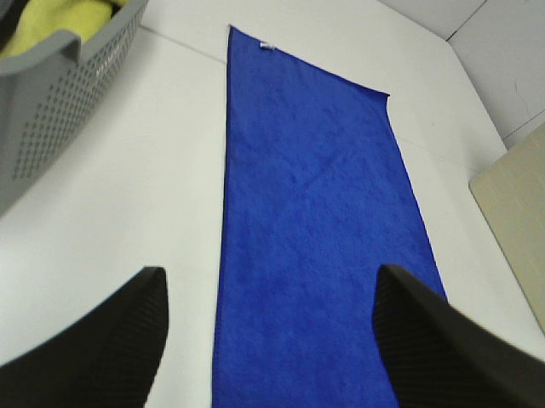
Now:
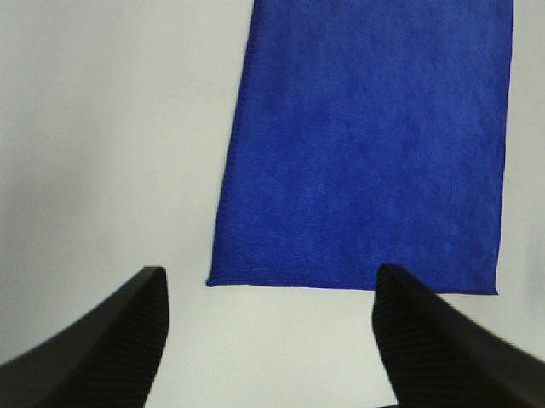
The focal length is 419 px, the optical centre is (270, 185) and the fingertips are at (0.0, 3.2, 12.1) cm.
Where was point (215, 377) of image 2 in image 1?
out of view
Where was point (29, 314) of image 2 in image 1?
out of view
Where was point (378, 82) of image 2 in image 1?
[320, 255]
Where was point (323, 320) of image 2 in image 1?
out of view
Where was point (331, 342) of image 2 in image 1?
out of view
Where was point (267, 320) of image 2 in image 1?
out of view
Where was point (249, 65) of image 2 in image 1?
[225, 254]
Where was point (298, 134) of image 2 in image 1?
[266, 296]
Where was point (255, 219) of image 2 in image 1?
[242, 360]
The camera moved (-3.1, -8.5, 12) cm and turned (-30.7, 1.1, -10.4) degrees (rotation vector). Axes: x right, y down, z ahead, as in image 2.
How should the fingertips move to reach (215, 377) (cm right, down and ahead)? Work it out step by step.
In image 1: out of view, so can't triangulate
Estimated depth ≈ 25.6 cm
Right of the camera = (x - centre x) * depth / focal length = (215 - 270) * 25.6 / 419 = -3.4 cm
Down from the camera = (y - centre y) * depth / focal length = (377 - 185) * 25.6 / 419 = 11.7 cm
From the fingertips = (right, down, depth) - fingertips = (-3.4, 11.7, 25.6) - (0.0, 3.2, 12.1) = (-3.4, 8.5, 13.5) cm
Between the fingers? no
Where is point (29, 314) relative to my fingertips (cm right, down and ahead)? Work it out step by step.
In image 1: out of view, so can't triangulate
Estimated depth ≈ 20.0 cm
Right of the camera = (x - centre x) * depth / focal length = (29 - 270) * 20.0 / 419 = -11.5 cm
Down from the camera = (y - centre y) * depth / focal length = (314 - 185) * 20.0 / 419 = 6.2 cm
From the fingertips = (right, down, depth) - fingertips = (-11.5, 6.2, 20.0) - (0.0, 3.2, 12.1) = (-11.5, 3.0, 7.9) cm
Between the fingers? no
